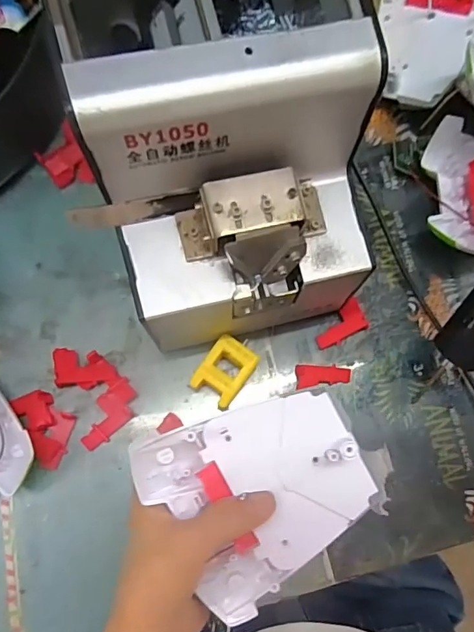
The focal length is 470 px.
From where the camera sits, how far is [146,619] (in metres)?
0.202

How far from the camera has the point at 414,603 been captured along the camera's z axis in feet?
1.207

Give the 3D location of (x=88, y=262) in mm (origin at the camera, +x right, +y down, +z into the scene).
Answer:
(-96, -30, 333)

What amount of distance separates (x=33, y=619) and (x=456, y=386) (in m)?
0.315

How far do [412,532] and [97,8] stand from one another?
0.337 m

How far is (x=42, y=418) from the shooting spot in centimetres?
28.9

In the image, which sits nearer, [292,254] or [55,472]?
[292,254]

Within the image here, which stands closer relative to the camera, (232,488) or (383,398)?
(232,488)

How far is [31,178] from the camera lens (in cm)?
35.1

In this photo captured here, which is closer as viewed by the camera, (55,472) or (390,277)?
(55,472)

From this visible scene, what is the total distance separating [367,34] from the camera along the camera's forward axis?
8.18 inches

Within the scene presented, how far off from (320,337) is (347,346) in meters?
0.020

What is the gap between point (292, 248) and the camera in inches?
9.41

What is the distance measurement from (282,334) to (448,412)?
0.420 ft

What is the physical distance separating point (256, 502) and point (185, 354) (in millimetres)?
130

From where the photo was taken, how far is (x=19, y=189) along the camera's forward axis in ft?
1.144

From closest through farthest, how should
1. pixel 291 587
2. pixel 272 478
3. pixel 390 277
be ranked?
pixel 272 478, pixel 291 587, pixel 390 277

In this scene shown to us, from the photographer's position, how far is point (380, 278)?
0.335 metres

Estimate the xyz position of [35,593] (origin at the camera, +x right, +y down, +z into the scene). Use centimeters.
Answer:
(-12.5, 17.2, 27.3)

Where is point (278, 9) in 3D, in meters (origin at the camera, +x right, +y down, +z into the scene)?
(0.024, -0.152, 0.279)

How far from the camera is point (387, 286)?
13.11 inches

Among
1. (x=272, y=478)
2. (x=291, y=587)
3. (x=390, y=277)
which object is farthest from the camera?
(x=390, y=277)

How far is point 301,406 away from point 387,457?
0.376 ft
